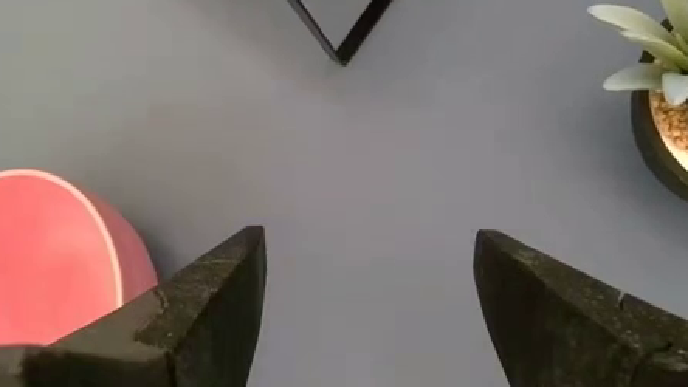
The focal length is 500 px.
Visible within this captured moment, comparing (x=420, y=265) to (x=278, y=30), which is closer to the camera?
(x=420, y=265)

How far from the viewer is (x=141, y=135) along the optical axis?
341 mm

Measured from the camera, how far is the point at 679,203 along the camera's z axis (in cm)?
25.5

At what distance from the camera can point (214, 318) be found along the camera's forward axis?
0.08 metres

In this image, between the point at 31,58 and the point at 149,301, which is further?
the point at 31,58

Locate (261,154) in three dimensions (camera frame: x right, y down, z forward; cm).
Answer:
(-5.3, -2.5, 31.5)

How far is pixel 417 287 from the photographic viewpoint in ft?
0.92

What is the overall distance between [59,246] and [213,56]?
0.16 meters

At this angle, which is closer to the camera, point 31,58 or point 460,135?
point 460,135

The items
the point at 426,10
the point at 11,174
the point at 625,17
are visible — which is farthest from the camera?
the point at 426,10

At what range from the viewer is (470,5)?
0.29 meters

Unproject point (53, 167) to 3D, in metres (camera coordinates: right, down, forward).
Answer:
(-0.212, -0.019, 0.357)

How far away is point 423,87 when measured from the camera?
11.62 inches

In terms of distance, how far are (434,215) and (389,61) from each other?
0.320ft

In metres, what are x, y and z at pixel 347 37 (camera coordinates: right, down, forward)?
(0.002, -0.097, 0.309)

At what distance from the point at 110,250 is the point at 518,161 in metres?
0.22

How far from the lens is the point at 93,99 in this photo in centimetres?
35.7

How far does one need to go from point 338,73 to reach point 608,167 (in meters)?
0.16

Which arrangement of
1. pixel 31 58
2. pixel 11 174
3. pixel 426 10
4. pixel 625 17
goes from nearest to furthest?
1. pixel 625 17
2. pixel 11 174
3. pixel 426 10
4. pixel 31 58

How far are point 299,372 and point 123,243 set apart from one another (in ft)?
0.40

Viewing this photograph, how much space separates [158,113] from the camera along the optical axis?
1.117 ft

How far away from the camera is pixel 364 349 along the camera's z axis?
0.924ft

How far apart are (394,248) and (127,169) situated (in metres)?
0.19
